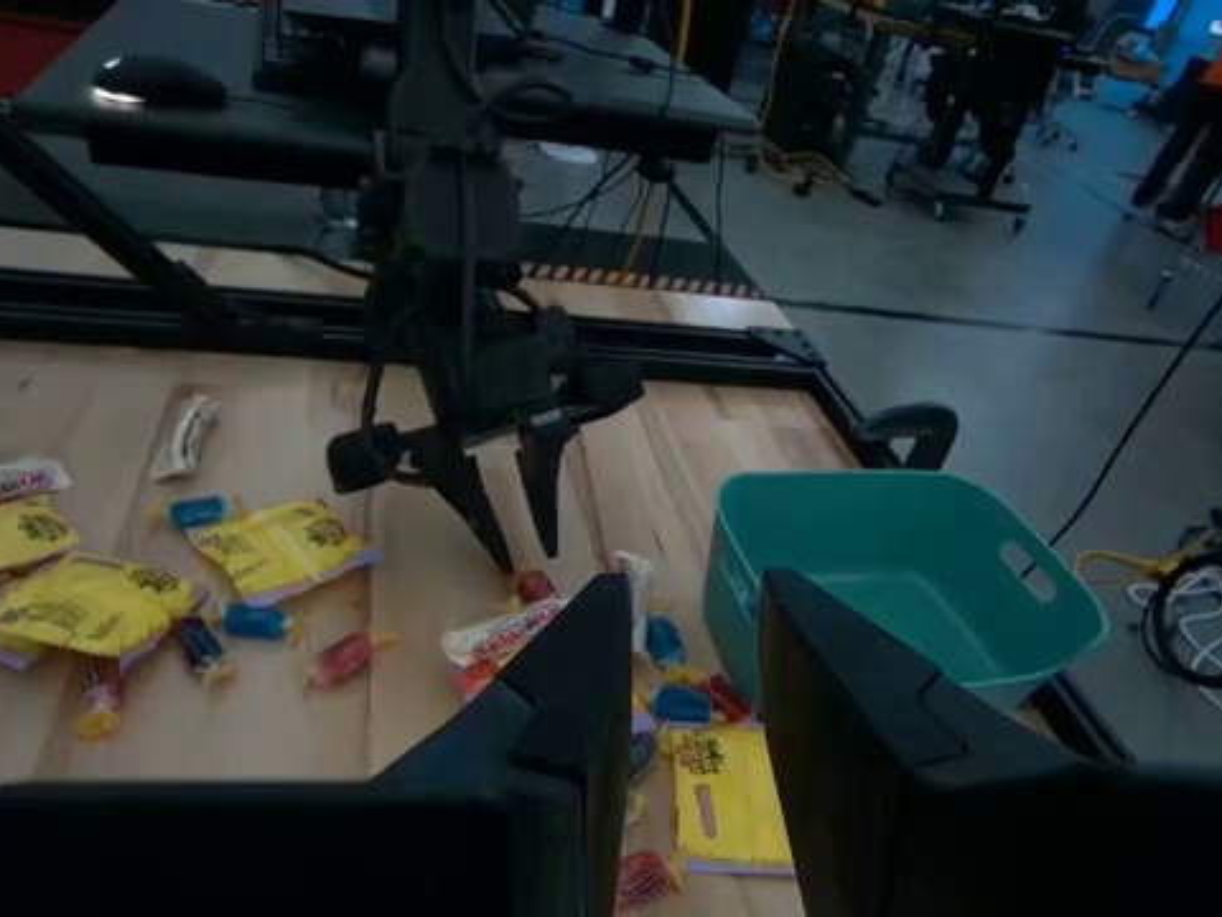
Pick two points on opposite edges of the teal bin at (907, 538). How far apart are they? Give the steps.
Real size: about 21.7 cm
Edge pixels: (706, 586), (1088, 590)
Size in pixels = sqrt((1088 - 706)^2 + (590 - 586)^2) = 382 px
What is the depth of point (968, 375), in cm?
290.6
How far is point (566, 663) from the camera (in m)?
0.078
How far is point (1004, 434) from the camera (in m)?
2.602
